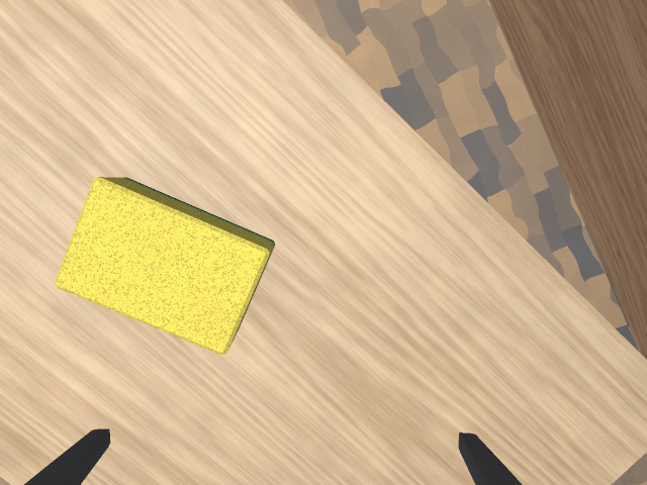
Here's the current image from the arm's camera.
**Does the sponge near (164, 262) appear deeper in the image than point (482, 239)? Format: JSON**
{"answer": false}

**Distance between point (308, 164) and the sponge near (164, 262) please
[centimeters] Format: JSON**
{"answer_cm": 9.8}

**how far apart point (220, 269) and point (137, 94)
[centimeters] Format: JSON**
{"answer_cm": 11.4}

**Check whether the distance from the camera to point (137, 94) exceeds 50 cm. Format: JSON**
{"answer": false}

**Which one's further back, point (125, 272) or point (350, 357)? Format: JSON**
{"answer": "point (350, 357)"}

